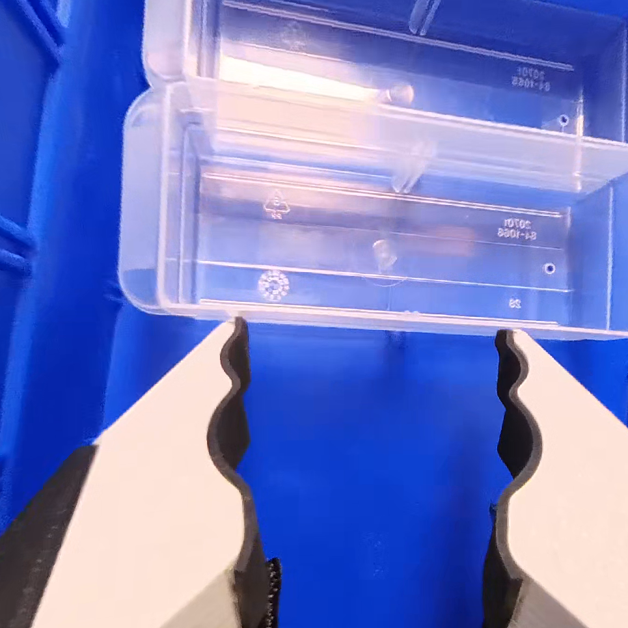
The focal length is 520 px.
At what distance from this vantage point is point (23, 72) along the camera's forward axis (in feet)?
0.39

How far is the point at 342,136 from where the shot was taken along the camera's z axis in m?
0.16

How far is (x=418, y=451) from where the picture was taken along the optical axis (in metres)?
0.18

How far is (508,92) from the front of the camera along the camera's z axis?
0.630 feet

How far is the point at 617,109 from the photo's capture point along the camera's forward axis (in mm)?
176

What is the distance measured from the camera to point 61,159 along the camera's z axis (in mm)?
132

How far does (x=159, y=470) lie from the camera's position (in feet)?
0.28

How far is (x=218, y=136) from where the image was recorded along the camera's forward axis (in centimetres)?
15.8

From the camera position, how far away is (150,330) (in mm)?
176
